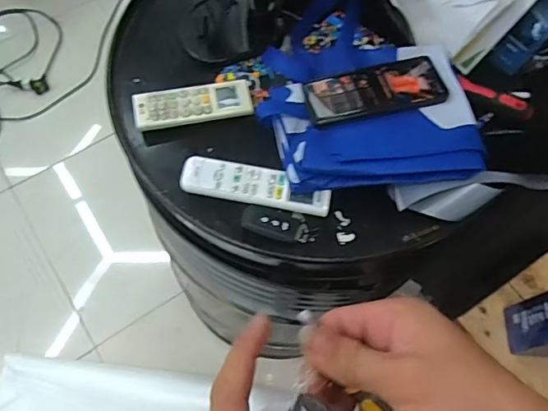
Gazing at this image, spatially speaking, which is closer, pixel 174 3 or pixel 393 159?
pixel 393 159

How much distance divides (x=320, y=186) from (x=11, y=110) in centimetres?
146.8

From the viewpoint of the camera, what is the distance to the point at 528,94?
2.172 feet

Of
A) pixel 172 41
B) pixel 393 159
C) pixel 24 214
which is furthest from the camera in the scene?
pixel 24 214

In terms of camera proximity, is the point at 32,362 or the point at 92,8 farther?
the point at 92,8

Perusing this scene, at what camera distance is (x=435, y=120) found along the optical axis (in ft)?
1.902

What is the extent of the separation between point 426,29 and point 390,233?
10.96 inches

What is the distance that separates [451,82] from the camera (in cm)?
61.2

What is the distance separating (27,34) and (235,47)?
1460mm

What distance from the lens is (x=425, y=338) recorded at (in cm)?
25.6

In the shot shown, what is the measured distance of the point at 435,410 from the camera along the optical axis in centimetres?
23.2

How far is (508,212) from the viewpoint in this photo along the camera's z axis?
1001 millimetres

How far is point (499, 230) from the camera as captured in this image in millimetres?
1025

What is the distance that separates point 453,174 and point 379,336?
0.324 meters

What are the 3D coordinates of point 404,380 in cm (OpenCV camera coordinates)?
(6.3, 8.5, 24.0)

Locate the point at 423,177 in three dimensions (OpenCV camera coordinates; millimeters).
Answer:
(167, -31, 556)

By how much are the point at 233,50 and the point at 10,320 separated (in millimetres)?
1186

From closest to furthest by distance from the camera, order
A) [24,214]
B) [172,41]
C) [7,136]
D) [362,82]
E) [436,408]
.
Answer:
[436,408], [362,82], [172,41], [24,214], [7,136]

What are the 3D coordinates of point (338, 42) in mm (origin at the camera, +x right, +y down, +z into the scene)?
(85, -217, 652)

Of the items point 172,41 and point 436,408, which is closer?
point 436,408

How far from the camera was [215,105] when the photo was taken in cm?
62.4

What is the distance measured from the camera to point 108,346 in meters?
1.331

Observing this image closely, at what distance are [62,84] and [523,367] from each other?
1650 mm
